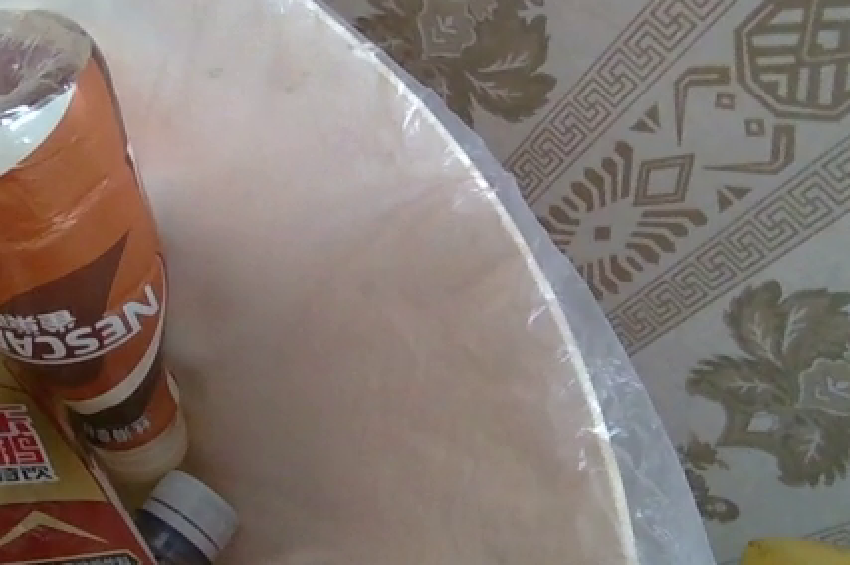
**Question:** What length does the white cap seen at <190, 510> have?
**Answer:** 0.031 meters

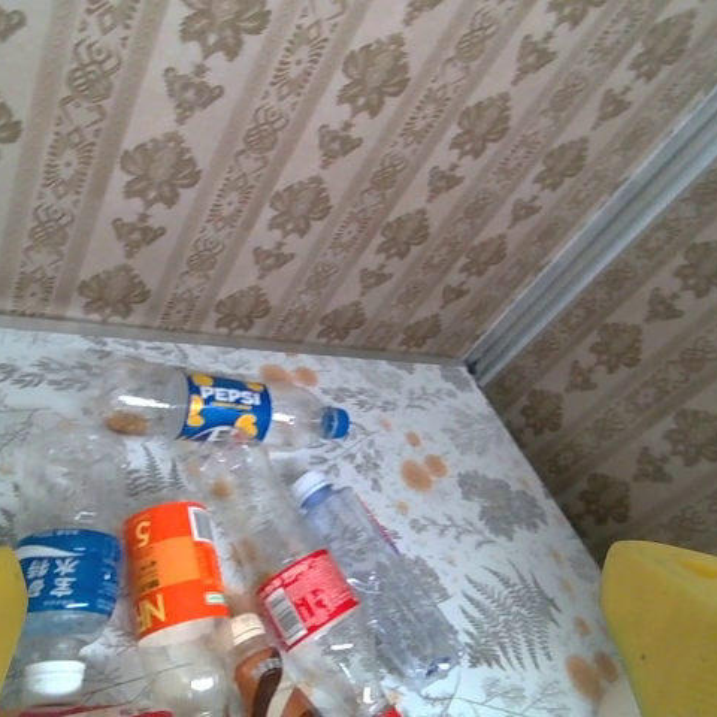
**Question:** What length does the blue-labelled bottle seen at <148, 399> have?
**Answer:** 0.228 meters

